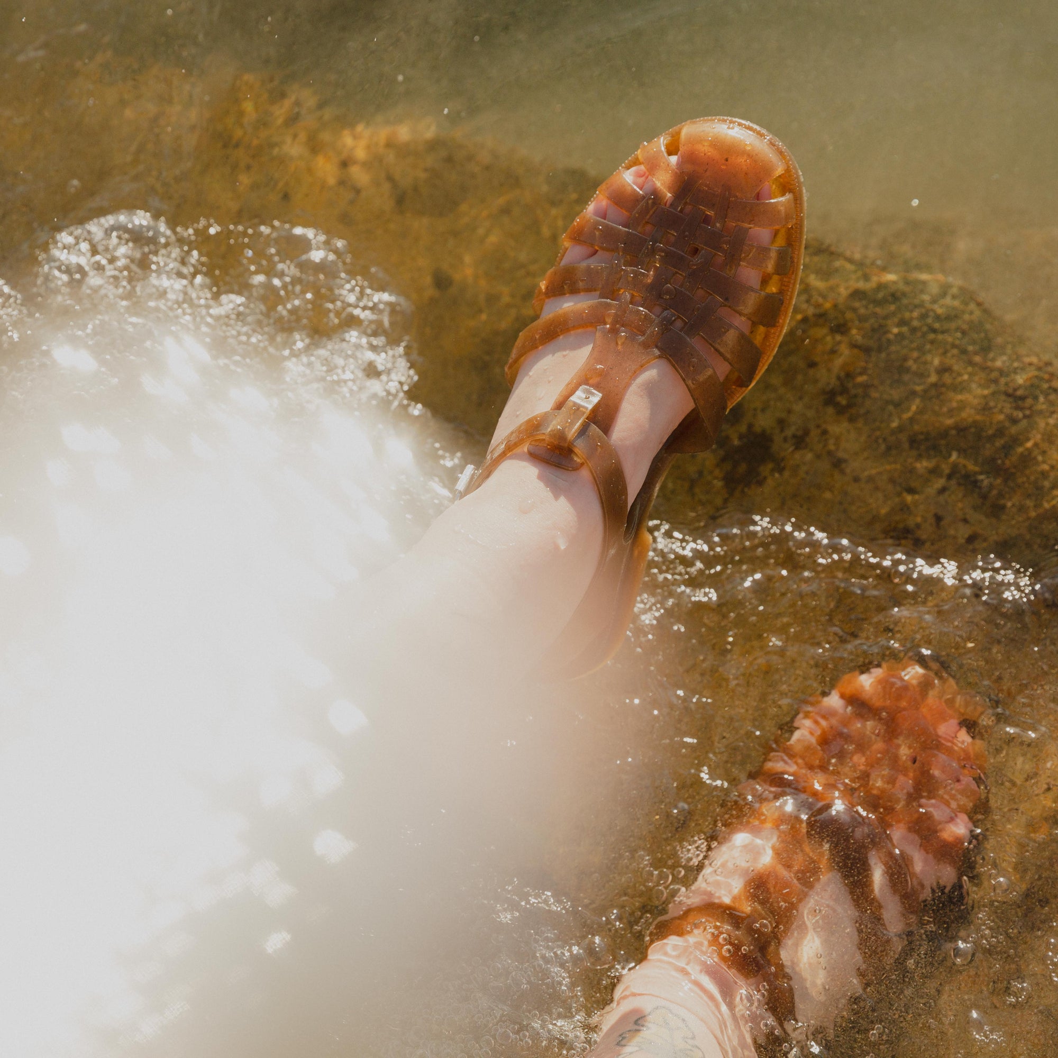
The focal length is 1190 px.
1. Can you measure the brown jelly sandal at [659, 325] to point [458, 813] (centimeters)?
20.6
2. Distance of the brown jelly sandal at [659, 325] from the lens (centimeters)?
47.4
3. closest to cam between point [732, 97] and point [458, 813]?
point [458, 813]
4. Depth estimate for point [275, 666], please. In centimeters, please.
45.9
